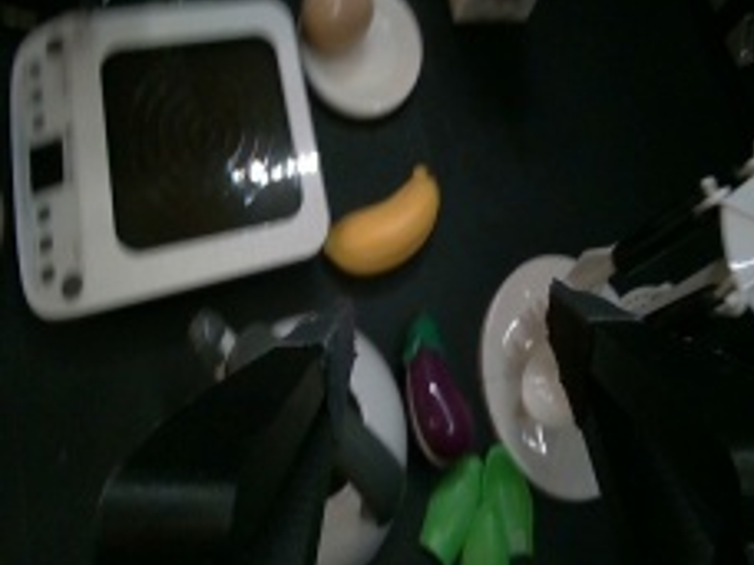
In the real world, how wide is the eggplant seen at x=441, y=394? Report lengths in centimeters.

around 3.3 cm

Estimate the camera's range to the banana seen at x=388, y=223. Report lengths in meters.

around 0.392 m

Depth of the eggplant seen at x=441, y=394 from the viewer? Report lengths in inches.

around 13.8 in

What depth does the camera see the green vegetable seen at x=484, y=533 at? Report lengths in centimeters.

around 36.5 cm

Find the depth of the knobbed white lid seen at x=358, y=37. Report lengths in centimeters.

around 43.2 cm

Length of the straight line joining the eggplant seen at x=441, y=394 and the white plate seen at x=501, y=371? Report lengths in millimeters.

around 72 mm

